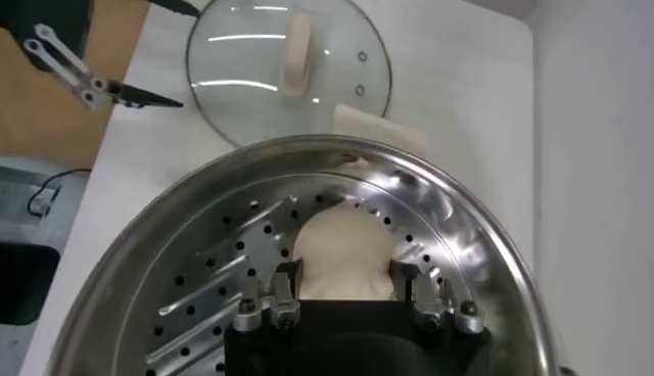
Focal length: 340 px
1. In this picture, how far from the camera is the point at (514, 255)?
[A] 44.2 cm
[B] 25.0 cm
[B] 25.0 cm
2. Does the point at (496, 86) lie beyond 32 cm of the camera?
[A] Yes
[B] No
[A] Yes
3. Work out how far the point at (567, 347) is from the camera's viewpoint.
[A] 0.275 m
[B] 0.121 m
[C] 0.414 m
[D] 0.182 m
[C] 0.414 m
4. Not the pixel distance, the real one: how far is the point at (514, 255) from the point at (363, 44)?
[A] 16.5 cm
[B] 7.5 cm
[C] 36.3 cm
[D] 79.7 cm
[C] 36.3 cm
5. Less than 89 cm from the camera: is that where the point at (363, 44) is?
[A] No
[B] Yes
[B] Yes
